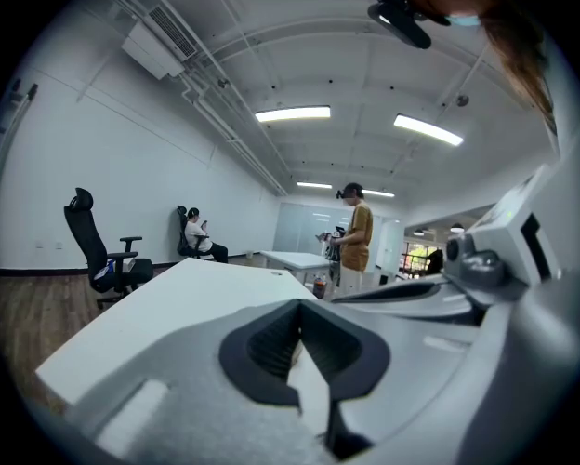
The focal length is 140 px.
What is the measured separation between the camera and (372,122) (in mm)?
2152

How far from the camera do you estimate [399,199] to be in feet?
14.316

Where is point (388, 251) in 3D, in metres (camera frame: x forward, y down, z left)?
(4.625, 0.737, -3.709)

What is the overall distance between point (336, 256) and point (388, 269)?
14.763 feet

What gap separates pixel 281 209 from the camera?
555.2 cm

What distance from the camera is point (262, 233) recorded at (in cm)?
508.5

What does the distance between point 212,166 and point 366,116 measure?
328.2cm

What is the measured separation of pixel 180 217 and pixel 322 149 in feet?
12.433

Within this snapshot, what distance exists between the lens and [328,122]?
99.08 inches

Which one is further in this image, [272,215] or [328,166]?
[272,215]

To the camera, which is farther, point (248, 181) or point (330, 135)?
point (248, 181)

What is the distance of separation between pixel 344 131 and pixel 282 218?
368.0 centimetres

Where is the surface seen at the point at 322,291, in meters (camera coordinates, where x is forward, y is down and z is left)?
(2.003, 0.900, -0.497)

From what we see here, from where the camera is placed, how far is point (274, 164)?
436.3 cm

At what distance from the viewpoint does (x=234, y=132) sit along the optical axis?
2.214 m

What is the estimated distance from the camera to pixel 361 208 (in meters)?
1.131

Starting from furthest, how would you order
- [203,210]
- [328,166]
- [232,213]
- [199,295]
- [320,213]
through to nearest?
1. [320,213]
2. [328,166]
3. [232,213]
4. [203,210]
5. [199,295]

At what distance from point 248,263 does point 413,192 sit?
596.1 centimetres

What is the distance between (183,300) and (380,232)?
5.674 metres

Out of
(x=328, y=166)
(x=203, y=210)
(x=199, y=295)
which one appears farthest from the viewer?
(x=328, y=166)

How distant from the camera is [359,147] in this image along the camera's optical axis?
3.082 metres

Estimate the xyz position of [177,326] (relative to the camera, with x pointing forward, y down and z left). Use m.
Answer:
(0.216, 0.197, 0.234)

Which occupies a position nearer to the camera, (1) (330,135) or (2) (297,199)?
(1) (330,135)
